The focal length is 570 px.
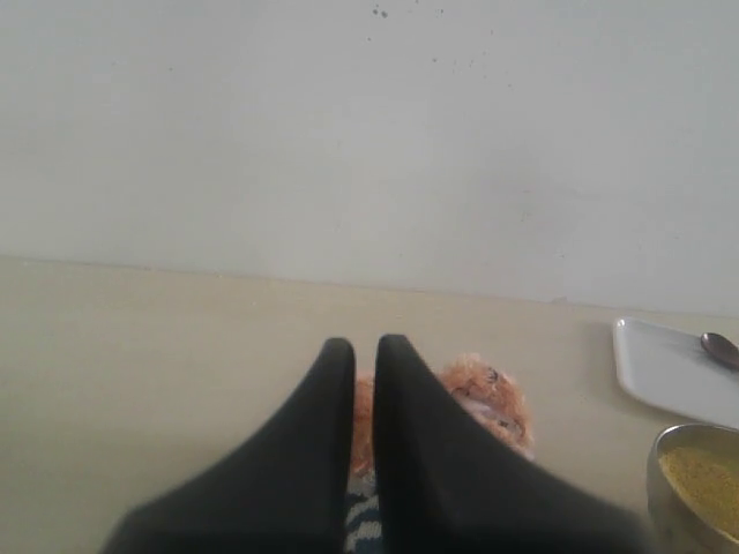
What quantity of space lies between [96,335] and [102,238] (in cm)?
17.4

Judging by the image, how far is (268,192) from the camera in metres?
0.675

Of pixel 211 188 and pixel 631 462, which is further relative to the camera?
pixel 211 188

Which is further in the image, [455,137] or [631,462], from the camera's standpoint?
[455,137]

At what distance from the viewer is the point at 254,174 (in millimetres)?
664

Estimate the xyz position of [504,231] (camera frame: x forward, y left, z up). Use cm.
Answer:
(72.5, -17.4, 2.5)

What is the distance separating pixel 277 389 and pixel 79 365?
17.4 cm

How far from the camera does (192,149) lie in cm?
64.5

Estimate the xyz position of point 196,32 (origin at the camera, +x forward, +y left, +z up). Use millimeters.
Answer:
(590, 176, 225)

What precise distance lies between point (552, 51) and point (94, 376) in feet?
1.844

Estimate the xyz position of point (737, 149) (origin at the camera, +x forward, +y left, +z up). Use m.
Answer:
(0.696, -0.448, 0.124)

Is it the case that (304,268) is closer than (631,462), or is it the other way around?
(631,462)

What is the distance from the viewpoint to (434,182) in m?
0.688

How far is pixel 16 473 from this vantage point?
381mm

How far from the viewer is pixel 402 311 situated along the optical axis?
69.5 centimetres

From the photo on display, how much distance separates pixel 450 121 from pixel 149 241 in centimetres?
38.7

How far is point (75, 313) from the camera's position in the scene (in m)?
0.584

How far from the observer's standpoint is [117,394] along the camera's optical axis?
472 millimetres

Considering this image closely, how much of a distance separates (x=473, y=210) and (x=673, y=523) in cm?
42.0

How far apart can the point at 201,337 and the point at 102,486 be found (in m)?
0.204

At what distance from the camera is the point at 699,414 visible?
0.565 metres
